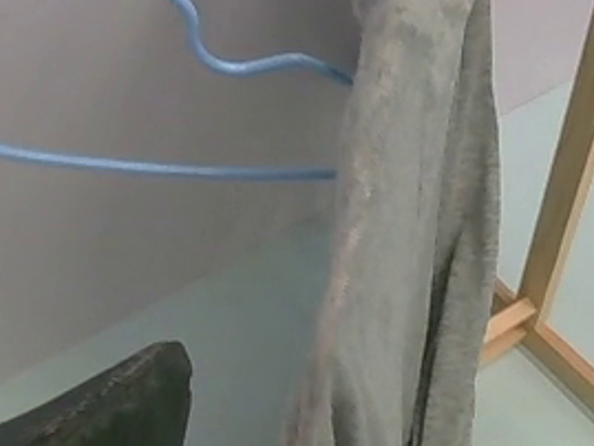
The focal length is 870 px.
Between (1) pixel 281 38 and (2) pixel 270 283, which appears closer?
(1) pixel 281 38

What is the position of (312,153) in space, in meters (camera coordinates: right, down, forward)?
(0.013, -0.052, 0.656)

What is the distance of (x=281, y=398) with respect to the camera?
0.594m

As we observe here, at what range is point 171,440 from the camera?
14.8 centimetres

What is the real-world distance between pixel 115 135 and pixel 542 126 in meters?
0.440

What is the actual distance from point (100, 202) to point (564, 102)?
1.600 ft

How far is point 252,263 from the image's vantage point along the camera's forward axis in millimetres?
680

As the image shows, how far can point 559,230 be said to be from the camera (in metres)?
0.540

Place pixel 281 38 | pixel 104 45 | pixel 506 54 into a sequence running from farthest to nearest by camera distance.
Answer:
pixel 506 54, pixel 281 38, pixel 104 45

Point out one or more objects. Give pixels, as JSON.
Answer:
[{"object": "t-shirt", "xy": [418, 279]}]

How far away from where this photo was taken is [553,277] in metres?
0.573

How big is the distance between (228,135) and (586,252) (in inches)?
12.35

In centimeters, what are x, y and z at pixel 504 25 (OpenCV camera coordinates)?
(17.7, -16.9, 72.6)

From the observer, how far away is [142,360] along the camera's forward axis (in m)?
0.139

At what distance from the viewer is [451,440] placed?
1.524 ft

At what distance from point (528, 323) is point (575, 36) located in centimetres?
34.1

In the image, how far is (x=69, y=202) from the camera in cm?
53.9

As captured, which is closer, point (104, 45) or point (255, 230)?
point (104, 45)
